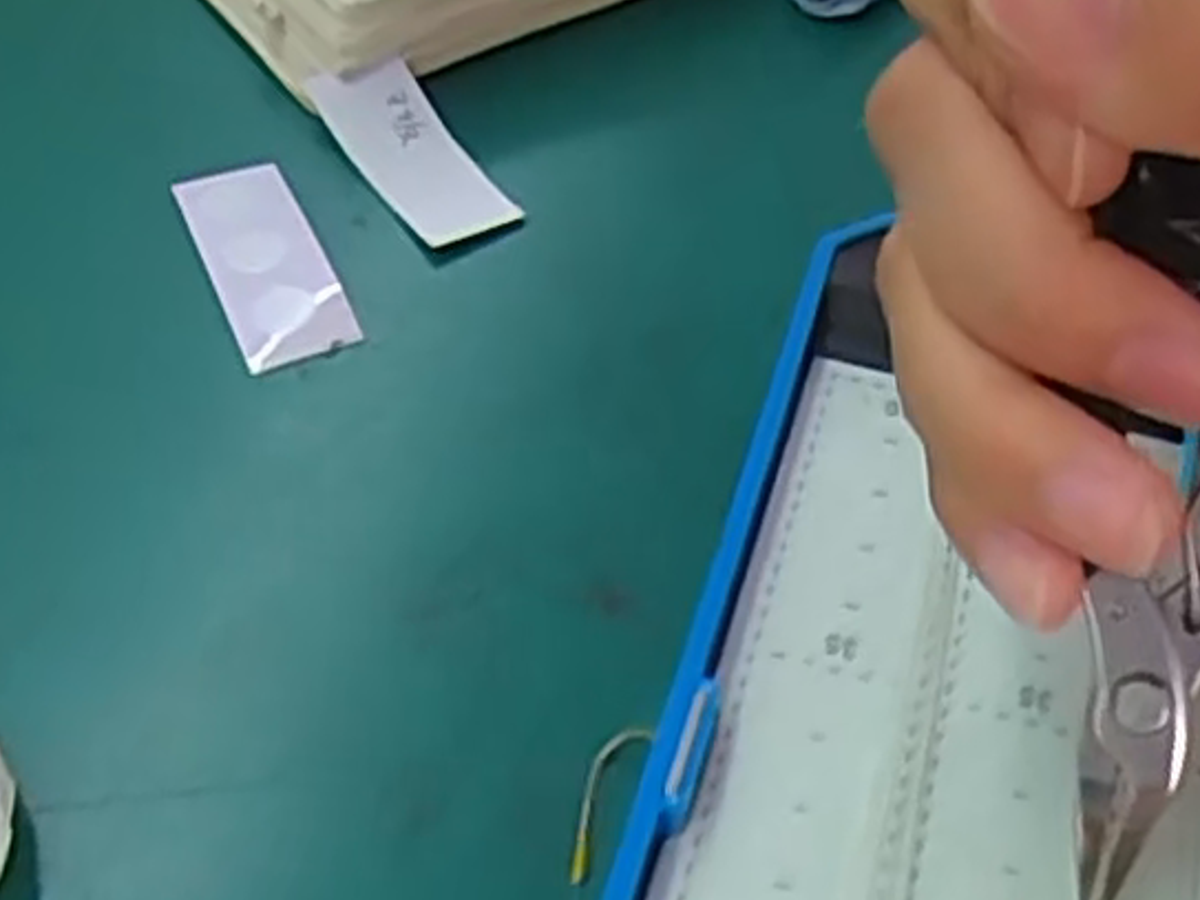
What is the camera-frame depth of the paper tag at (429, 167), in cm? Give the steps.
Edge pixels: (347, 73), (478, 238)
Actual size parallel to the image plane ≈ 3.7 cm
Apparent size = √((478 - 347)² + (238 - 73)²) = 211 px
Focal length ≈ 1480 px
Distance from the camera = focal length × actual size / apparent size = 1480 × 3.7 / 211 = 26.0 cm
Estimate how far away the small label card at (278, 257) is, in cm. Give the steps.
Edge pixels: (225, 171), (306, 361)
Actual size parallel to the image plane ≈ 3.4 cm
Apparent size = √((306 - 225)² + (361 - 171)²) = 207 px
Distance from the camera = focal length × actual size / apparent size = 1480 × 3.4 / 207 = 24.3 cm
